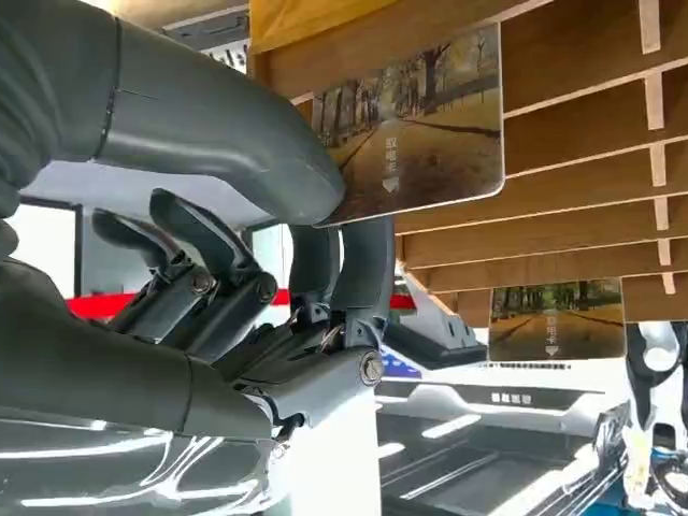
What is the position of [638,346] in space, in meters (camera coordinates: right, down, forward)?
(1.092, 0.330, 1.726)

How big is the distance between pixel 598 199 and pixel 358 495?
13.460 ft

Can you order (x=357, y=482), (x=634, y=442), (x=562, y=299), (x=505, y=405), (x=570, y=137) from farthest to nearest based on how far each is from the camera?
1. (x=505, y=405)
2. (x=357, y=482)
3. (x=634, y=442)
4. (x=562, y=299)
5. (x=570, y=137)

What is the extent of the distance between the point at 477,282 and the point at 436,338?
1310mm

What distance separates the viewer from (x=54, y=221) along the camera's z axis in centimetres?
304.7

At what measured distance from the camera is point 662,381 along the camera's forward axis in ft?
5.399

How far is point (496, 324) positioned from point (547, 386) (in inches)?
309.83

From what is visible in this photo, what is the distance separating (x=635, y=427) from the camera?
1785mm

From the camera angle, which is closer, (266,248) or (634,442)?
(634,442)

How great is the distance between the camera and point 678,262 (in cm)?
17.7

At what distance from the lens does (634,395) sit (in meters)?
1.774

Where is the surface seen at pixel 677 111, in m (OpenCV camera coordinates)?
(0.091, -0.040, 0.127)

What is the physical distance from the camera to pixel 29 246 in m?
2.947

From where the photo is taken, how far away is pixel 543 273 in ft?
0.666

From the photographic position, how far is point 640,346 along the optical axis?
171.6 centimetres

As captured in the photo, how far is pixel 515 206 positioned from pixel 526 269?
0.047 metres

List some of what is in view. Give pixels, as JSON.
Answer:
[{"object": "card", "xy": [415, 124]}]

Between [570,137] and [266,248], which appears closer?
[570,137]
